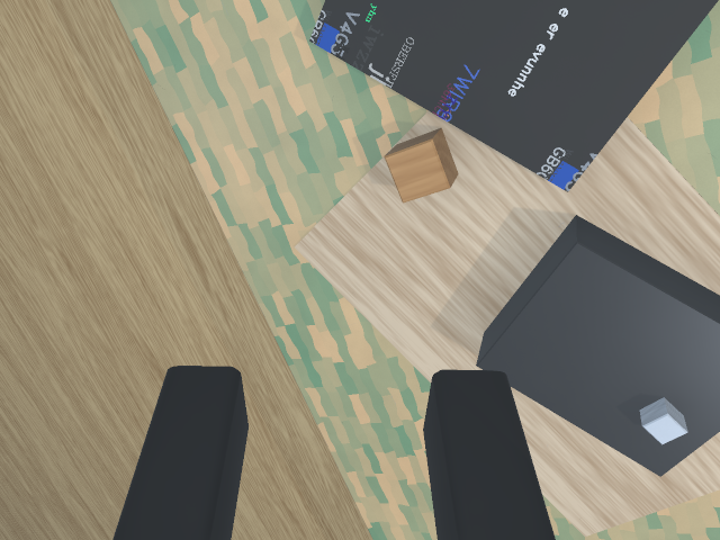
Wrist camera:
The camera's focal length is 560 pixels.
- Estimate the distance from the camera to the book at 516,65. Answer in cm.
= 32.7
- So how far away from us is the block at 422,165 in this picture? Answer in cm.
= 35.3
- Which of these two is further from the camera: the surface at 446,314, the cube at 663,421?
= surface at 446,314
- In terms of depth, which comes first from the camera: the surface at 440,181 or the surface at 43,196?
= surface at 440,181
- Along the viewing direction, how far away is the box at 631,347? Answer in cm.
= 35.0
